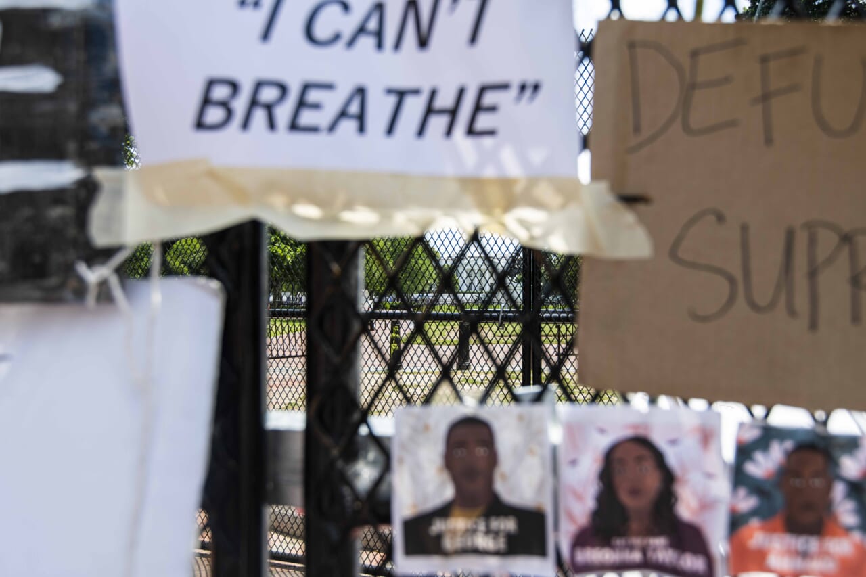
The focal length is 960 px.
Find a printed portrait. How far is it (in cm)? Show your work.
Location: (473, 489)
Opposite edges: (450, 407), (494, 570)
Size in pixels = √((494 − 450)² + (570 − 407)²) = 169 px
Physical size ≈ 19.8 cm
Depth = focal length × physical size / size in pixels = 960 × 19.8 / 169 = 112.5 cm
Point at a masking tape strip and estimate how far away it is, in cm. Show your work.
Location: (362, 208)
Opposite edges: (99, 199), (636, 216)
Size in pixels = √((636 − 99)² + (216 − 199)²) = 537 px
Physical size ≈ 61.1 cm
Depth = focal length × physical size / size in pixels = 960 × 61.1 / 537 = 109.2 cm
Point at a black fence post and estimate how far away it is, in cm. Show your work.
Location: (330, 408)
Opposite edges: (327, 574), (333, 241)
Size in pixels = √((333 − 327)² + (574 − 241)²) = 333 px
Physical size ≈ 40.9 cm
Depth = focal length × physical size / size in pixels = 960 × 40.9 / 333 = 117.9 cm
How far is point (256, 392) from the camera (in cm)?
117.9
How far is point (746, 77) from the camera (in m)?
1.062
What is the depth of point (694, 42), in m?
1.074
